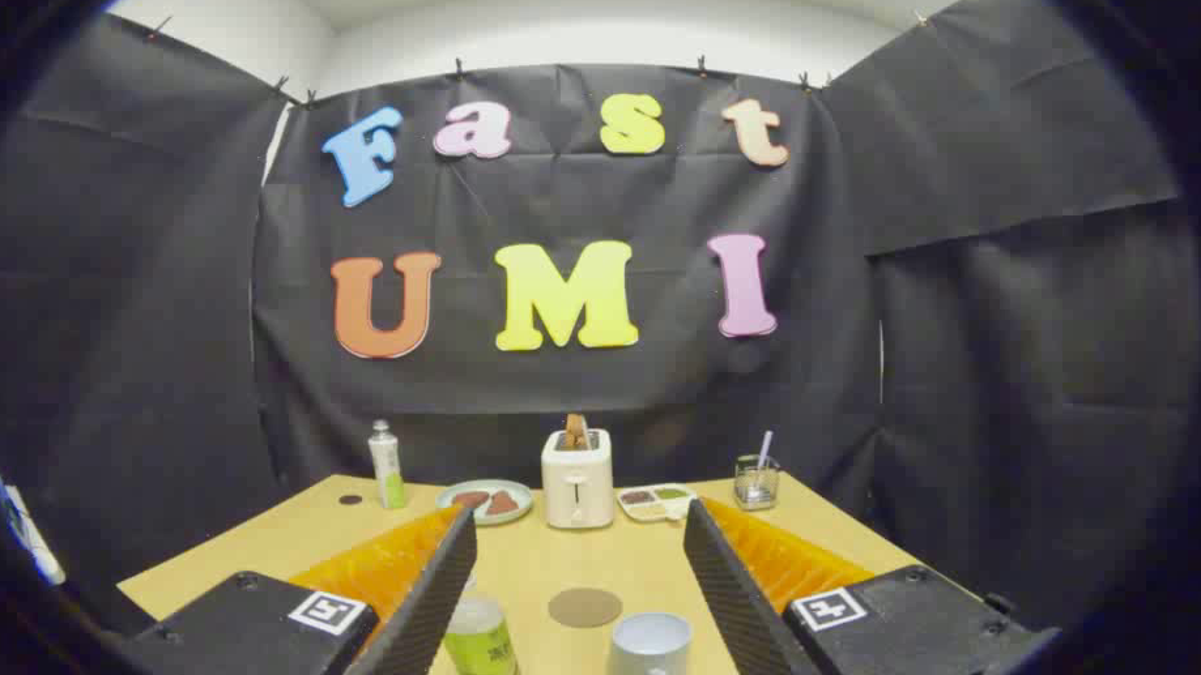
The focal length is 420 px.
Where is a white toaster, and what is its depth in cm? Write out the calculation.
Position in the image: (576, 477)
Edges: (542, 482), (611, 476)
Apparent size = sqrt((611 - 542)^2 + (482 - 476)^2) = 69 px
Physical size: about 12.5 cm
Distance = focal length * physical size / apparent size = 420 * 12.5 / 69 = 76.1 cm
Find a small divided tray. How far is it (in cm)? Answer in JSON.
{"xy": [655, 502], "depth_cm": 79.0}
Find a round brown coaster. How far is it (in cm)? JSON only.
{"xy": [586, 606], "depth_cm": 44.8}
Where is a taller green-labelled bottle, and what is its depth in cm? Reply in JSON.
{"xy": [387, 464], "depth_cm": 78.4}
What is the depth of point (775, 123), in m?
1.043
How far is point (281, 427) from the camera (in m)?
0.978
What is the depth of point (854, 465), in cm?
95.6
